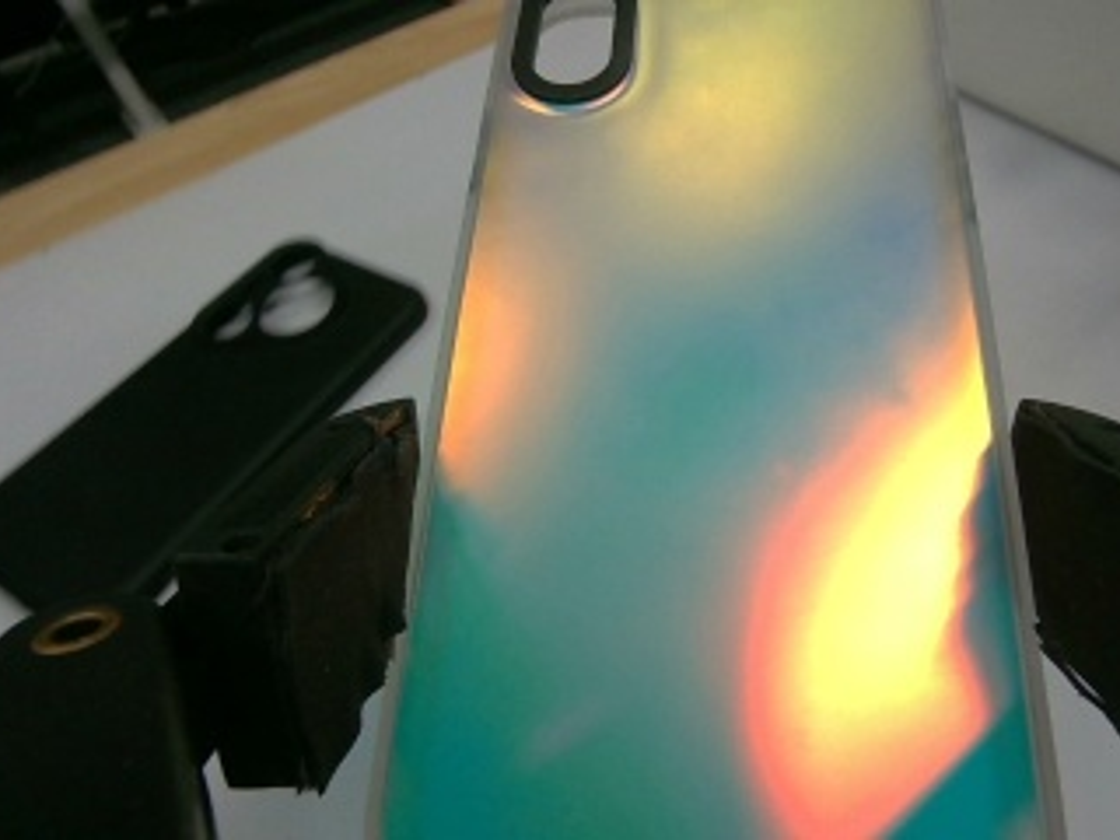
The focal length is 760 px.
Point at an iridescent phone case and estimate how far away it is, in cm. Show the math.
Pixel: (722, 474)
Endpoints: (442, 420), (1002, 420)
Apparent span = 1002 − 442 = 560 px
Actual span ≈ 6.8 cm
Depth = focal length × actual span / apparent span = 760 × 6.8 / 560 = 9.2 cm
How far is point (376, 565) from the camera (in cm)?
8.2
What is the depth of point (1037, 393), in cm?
26.7
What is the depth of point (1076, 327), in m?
0.285
